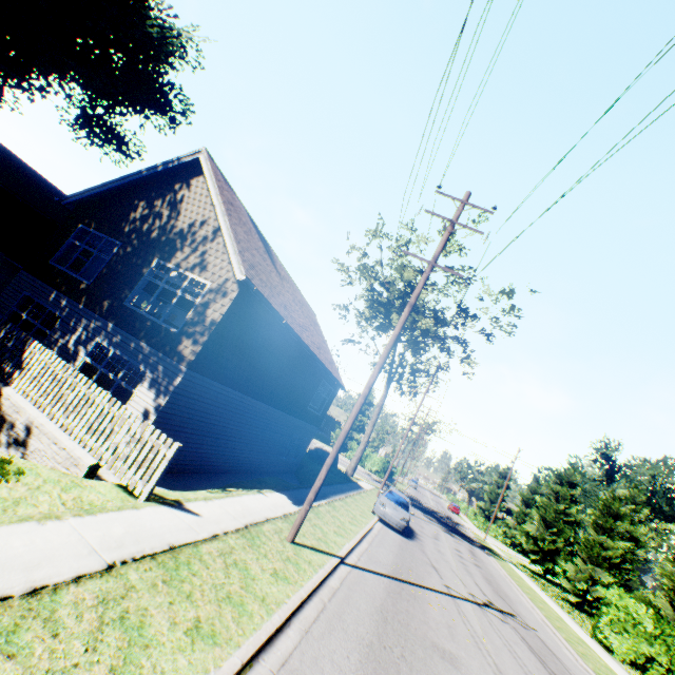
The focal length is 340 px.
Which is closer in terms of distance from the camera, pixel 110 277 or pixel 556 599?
pixel 110 277

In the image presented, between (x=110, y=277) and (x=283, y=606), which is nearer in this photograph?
(x=283, y=606)

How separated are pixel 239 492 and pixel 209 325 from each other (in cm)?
555

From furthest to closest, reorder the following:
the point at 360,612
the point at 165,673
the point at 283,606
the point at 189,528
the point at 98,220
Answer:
the point at 98,220
the point at 360,612
the point at 189,528
the point at 283,606
the point at 165,673

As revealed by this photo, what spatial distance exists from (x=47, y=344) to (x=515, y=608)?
22790mm

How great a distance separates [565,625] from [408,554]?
34.9 feet

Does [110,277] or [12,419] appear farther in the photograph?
[110,277]

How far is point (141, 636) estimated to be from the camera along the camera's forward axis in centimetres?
385

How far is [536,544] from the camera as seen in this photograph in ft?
116

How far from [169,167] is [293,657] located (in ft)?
53.0

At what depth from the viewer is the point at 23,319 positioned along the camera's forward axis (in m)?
13.2

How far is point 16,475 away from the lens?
558 centimetres

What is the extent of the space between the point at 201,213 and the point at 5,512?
11.1m

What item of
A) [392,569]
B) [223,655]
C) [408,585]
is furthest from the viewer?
[392,569]

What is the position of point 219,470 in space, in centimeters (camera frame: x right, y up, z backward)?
(-514, -584, -1477)

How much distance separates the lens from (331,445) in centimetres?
5853

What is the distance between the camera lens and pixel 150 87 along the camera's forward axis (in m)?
23.8

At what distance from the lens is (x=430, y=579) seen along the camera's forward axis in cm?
1270

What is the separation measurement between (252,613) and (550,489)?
139 feet

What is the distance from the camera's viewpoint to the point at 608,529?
2716 centimetres

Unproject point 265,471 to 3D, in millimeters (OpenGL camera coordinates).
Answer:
(-4087, -7608, -19094)

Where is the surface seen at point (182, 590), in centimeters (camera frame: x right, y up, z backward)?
(-225, -368, -492)

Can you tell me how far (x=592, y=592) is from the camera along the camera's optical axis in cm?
2556
